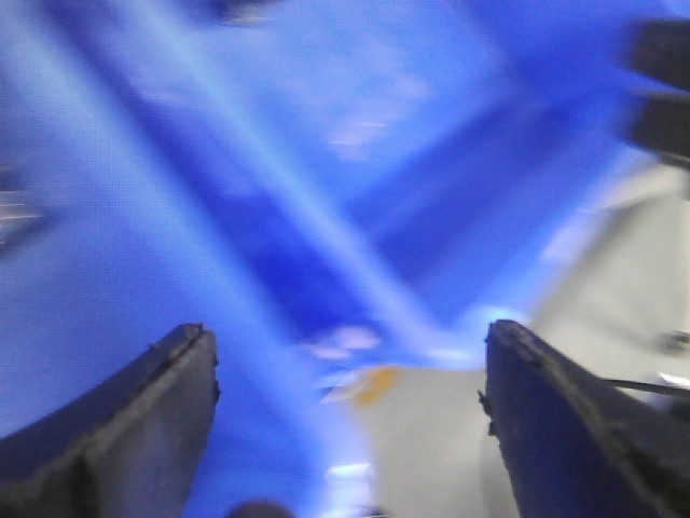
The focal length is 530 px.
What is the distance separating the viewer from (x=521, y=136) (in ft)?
1.837

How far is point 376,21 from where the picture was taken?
0.518 metres

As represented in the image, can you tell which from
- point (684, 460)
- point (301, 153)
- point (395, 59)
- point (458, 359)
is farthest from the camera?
point (395, 59)

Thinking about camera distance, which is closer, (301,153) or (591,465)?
(591,465)

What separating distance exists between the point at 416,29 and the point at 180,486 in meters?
0.522

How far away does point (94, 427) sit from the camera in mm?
72

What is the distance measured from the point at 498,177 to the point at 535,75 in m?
0.143

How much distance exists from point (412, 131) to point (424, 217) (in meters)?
0.093

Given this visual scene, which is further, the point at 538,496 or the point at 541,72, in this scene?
the point at 541,72

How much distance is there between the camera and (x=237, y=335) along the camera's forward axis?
8.17 inches

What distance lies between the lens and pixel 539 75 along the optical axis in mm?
573

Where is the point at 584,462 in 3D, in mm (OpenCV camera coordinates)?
(35, 33, 78)

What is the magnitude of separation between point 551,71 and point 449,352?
43.7 centimetres

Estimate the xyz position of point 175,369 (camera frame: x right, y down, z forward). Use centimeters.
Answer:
(-3.1, 2.4, 9.5)

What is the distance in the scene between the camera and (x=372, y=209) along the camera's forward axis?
0.452 m

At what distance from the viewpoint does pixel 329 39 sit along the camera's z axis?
19.03 inches

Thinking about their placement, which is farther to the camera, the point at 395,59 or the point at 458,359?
the point at 395,59

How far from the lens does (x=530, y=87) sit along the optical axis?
1.919 ft

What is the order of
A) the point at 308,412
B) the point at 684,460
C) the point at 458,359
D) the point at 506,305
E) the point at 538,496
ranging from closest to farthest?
the point at 684,460 < the point at 538,496 < the point at 308,412 < the point at 458,359 < the point at 506,305

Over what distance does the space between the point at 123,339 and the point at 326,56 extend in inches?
11.72

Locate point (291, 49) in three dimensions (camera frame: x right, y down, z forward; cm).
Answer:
(-4.7, -16.2, 46.2)

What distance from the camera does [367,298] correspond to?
242mm

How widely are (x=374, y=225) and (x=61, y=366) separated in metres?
0.250
